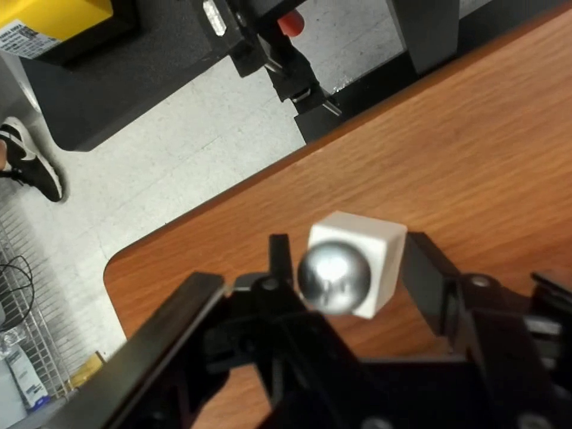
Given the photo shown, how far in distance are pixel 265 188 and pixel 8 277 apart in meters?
1.24

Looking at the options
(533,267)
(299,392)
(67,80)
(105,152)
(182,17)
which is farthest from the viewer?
(105,152)

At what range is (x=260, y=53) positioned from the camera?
0.708ft

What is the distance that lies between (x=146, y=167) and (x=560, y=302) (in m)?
1.07

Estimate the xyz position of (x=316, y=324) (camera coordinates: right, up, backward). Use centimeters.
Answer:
(0.7, -2.5, -9.8)

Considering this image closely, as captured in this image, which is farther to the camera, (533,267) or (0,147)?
(0,147)

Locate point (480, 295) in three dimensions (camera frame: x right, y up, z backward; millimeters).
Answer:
(53, -22, -122)

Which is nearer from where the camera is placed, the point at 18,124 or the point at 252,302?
the point at 252,302

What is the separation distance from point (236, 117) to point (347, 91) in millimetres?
277

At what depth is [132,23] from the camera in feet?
0.86

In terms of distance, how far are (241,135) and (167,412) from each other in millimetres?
942

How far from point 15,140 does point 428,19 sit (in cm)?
110.1

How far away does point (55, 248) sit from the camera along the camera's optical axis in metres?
1.21

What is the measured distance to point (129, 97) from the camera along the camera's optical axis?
0.28m

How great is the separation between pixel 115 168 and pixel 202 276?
109.3cm

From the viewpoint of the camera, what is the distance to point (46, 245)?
1.22 meters

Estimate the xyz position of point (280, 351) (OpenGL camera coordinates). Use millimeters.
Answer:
(-1, -31, -98)

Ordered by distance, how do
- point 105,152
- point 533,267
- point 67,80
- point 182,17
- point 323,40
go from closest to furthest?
point 533,267, point 182,17, point 67,80, point 323,40, point 105,152

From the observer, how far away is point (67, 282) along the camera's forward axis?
121.0cm

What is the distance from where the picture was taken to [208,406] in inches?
10.01

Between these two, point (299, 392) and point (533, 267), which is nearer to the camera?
point (299, 392)

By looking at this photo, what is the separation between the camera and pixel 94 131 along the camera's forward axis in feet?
0.94

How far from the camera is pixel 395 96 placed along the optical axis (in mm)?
216
